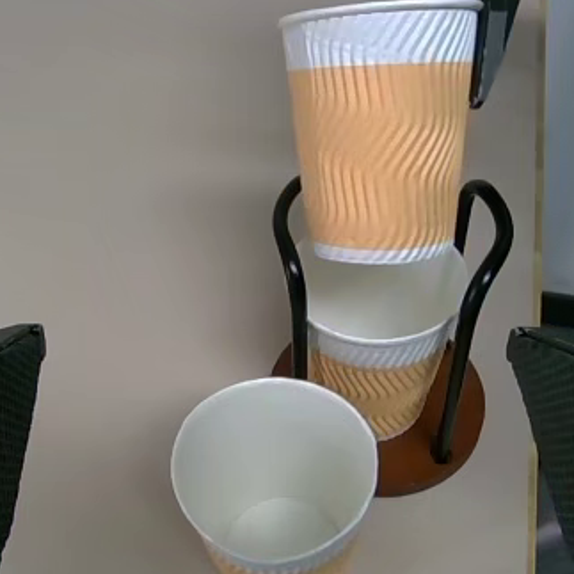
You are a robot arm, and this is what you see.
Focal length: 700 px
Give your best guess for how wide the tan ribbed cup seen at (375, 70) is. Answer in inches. 2.3 inches
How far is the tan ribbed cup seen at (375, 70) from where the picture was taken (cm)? 22.2 centimeters
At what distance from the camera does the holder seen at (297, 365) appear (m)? 0.288 meters
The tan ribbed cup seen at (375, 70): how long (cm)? 9.0 centimeters
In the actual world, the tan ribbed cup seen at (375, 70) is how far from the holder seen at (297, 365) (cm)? 12.1 centimeters
